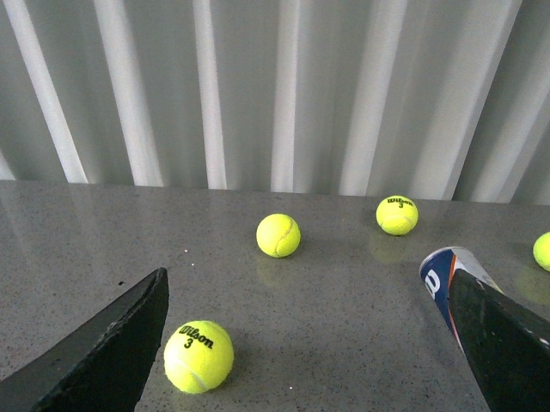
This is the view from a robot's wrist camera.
Would a 20 centimetres slot accommodate the Wilson ball widthwise?
Yes

How far apart, point to point, are the Wilson ball seen at (198, 355) and the tennis can seen at (440, 276)?
Approximately 27.6 centimetres.

In this picture, how far from the camera is the Wilson ball?
31.4 centimetres, roughly.

